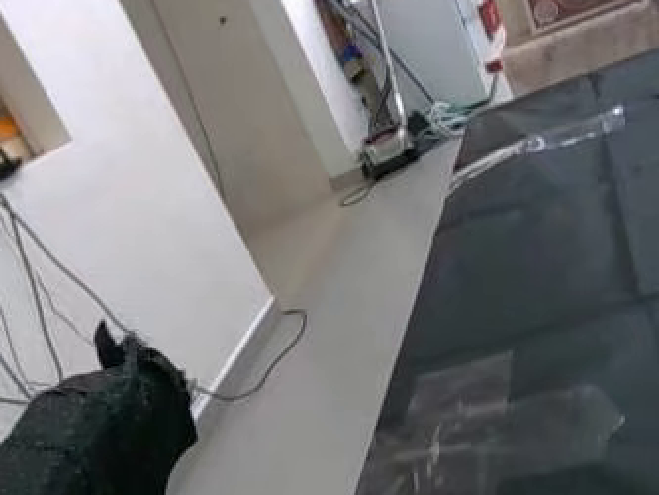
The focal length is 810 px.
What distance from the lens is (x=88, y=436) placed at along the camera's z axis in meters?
0.077

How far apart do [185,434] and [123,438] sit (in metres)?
0.020

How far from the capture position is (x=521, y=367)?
385 mm

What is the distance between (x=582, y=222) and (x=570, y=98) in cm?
32.0

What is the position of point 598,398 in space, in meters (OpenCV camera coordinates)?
(0.115, 0.065, 0.335)

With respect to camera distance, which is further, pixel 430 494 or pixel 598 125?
pixel 598 125

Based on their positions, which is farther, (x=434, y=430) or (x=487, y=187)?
(x=487, y=187)

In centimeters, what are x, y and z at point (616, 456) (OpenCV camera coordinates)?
(10.9, 8.0, 29.6)

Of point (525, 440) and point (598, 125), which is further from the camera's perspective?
point (598, 125)

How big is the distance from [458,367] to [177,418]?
325 millimetres

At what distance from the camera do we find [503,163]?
2.240ft

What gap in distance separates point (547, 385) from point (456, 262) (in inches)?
7.29

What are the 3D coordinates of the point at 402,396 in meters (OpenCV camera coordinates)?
(0.038, 0.077, 0.410)

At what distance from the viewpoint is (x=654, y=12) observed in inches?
43.69

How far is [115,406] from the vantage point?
84 mm

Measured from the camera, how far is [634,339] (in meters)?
0.364

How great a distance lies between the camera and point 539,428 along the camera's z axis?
33.4 centimetres

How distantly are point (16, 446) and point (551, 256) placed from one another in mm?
438

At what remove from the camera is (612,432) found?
310mm

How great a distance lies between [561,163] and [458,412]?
0.311 metres

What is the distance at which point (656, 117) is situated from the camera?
623 mm
